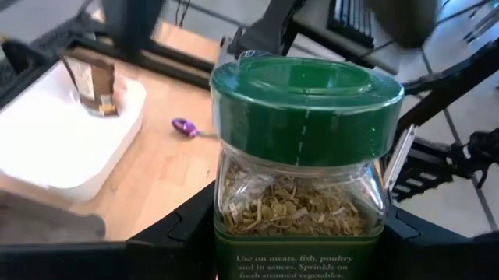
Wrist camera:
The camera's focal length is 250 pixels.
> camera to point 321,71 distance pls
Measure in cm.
6.8cm
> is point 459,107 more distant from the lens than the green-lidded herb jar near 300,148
yep
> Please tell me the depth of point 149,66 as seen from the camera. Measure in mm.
536mm
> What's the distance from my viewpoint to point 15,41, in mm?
435mm
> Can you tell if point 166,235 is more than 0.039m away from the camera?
yep
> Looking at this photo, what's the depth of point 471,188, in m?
2.063m
